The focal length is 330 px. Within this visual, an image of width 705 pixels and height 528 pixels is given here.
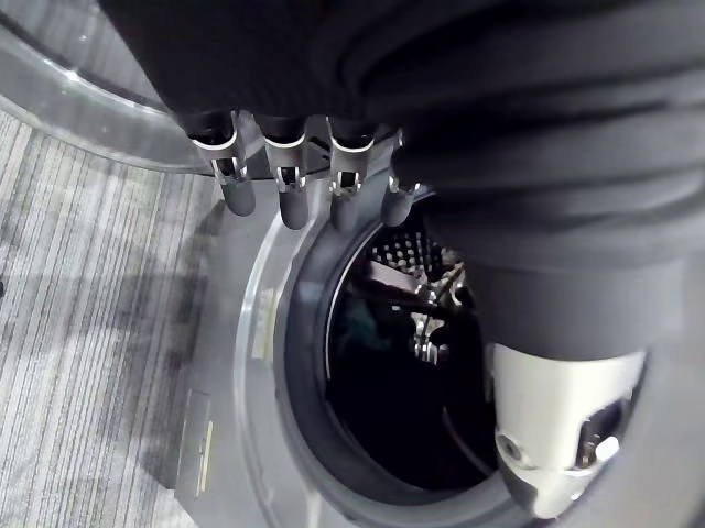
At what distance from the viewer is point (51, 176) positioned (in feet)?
1.583

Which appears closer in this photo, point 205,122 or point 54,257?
point 205,122

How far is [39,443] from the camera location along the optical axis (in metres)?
0.443

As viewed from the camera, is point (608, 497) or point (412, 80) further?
point (608, 497)

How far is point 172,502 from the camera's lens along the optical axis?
1.735 ft

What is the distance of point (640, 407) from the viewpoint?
15.7 centimetres

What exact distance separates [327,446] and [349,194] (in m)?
0.290

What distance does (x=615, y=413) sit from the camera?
8.9 centimetres

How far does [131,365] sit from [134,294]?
0.364 feet

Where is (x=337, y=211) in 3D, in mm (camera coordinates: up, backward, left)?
(38, -198, 14)

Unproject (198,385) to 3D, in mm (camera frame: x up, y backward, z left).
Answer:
(-190, -571, 278)

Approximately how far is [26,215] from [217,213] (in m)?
0.258

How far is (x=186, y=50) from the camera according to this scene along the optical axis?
0.190ft

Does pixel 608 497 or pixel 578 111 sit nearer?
pixel 578 111

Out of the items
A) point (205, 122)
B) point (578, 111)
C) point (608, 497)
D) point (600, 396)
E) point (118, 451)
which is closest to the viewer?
point (578, 111)

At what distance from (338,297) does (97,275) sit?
1.228 feet

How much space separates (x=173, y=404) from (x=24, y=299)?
0.252 metres

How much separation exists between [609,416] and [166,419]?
2.034 feet

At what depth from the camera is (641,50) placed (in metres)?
0.035

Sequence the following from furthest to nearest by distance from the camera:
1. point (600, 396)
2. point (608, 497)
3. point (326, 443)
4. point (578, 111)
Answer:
point (326, 443) > point (608, 497) > point (600, 396) > point (578, 111)

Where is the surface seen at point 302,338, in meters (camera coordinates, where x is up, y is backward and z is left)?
(-0.084, -0.437, 0.078)

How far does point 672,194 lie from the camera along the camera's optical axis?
4.3cm

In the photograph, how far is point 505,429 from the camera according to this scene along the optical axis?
0.260 ft
